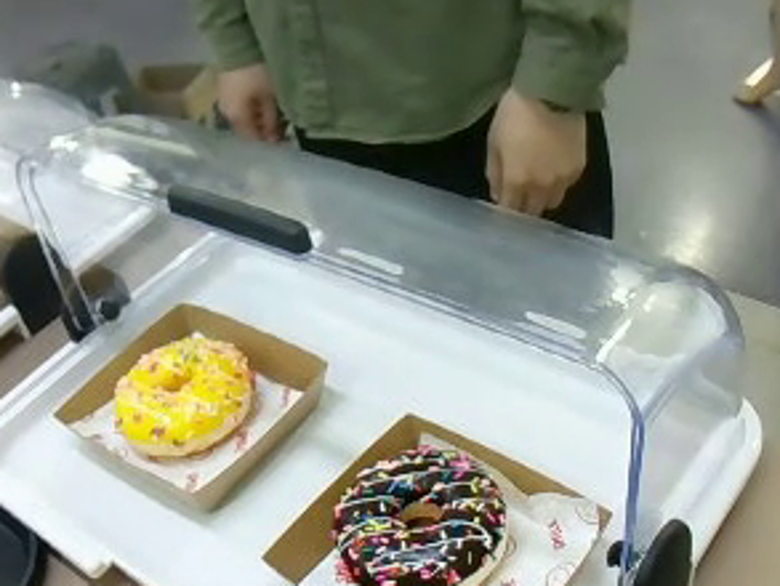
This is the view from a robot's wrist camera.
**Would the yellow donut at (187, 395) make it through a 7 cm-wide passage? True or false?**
False

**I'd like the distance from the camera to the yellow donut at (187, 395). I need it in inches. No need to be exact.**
Maybe 24 in.

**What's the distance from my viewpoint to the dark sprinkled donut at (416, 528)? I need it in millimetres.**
The dark sprinkled donut at (416, 528) sits about 502 mm away.

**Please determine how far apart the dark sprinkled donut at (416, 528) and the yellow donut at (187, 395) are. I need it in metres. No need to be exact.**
Straight line: 0.19 m.

